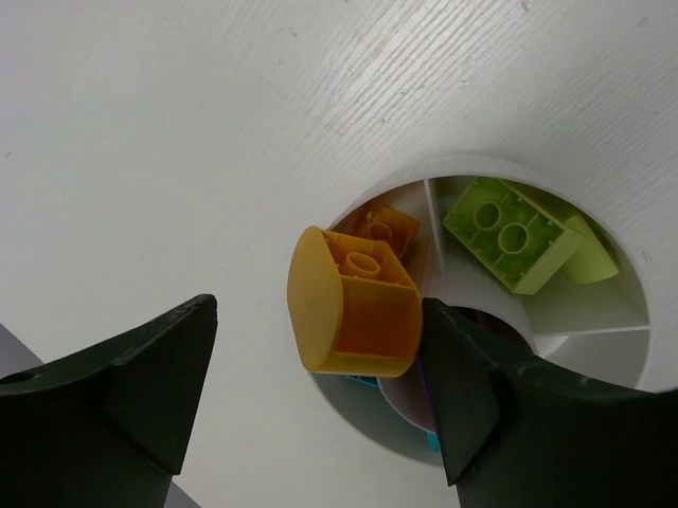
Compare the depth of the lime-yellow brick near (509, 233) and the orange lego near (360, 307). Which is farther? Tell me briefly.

It would be the lime-yellow brick.

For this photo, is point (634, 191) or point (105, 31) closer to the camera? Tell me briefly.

Point (634, 191) is closest.

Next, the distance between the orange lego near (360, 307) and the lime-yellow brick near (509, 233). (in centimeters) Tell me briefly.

Straight line: 8.0 centimetres.

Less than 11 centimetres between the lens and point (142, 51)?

No.

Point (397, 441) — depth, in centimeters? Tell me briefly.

Approximately 21.4 centimetres.

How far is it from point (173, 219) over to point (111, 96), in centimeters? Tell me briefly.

9.5 centimetres

